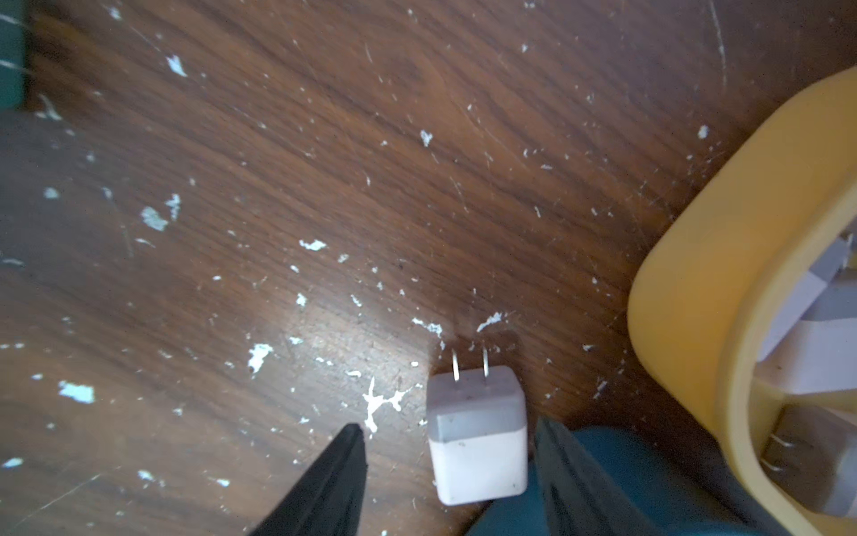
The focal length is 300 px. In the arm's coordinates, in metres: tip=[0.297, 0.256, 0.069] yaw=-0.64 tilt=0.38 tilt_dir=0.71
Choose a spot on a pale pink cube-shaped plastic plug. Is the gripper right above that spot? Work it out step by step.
Pale pink cube-shaped plastic plug: at (478, 445)
Going straight down, the gripper lands at: (433, 370)
Error right in the picture ≈ 0.017 m
Error up in the picture ≈ -0.021 m
Picture right, in the arm's axes = (cos(yaw), sin(yaw)) = (cos(-0.64), sin(-0.64)) = (0.802, -0.597)
Picture up, in the arm's axes = (-sin(yaw), cos(yaw)) = (0.597, 0.802)
Move = error right · picture right + error up · picture up = 0.017 · (0.802, -0.597) + (-0.021) · (0.597, 0.802) = (0.001, -0.027) m
Goal = tip + move = (0.297, 0.256) + (0.001, -0.027) = (0.298, 0.229) m
Distance to move = √(0.001² + (-0.027)²) = 0.027 m
Lined up (within 0.02 m)? 0.027 ≥ 0.02, so no
